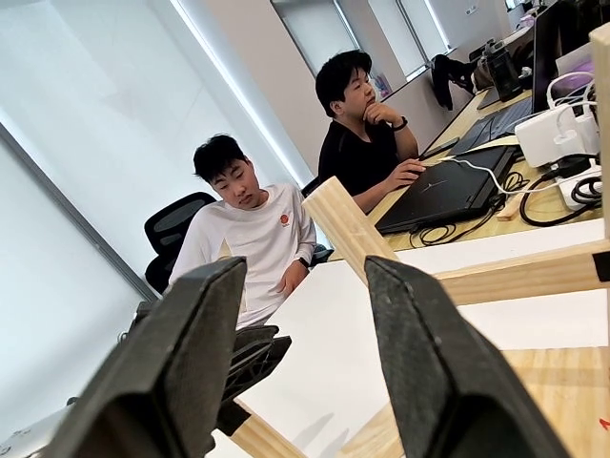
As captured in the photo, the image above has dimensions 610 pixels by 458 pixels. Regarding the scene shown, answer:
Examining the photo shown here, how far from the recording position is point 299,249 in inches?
44.37

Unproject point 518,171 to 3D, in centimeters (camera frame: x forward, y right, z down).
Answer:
(55.8, 41.0, -14.4)

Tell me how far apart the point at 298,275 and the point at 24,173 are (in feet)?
4.00

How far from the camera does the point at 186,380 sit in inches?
2.37

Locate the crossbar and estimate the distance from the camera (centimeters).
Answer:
(534, 272), 16.4 centimeters

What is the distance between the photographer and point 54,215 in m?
1.23

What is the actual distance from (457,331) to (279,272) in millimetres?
1015

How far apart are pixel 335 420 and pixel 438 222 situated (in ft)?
1.37

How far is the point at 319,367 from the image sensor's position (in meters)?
0.43

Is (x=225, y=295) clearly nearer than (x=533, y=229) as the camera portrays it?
Yes

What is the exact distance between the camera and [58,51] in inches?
50.42

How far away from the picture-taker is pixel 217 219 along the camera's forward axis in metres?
1.04

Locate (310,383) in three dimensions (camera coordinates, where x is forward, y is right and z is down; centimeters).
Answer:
(41.3, 0.8, 19.5)

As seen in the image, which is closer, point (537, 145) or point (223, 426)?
point (223, 426)

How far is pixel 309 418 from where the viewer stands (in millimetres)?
361

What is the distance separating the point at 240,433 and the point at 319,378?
0.20 m

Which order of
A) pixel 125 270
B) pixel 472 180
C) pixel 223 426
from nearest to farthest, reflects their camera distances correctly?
pixel 223 426, pixel 472 180, pixel 125 270

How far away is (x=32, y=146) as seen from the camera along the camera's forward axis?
1.21m
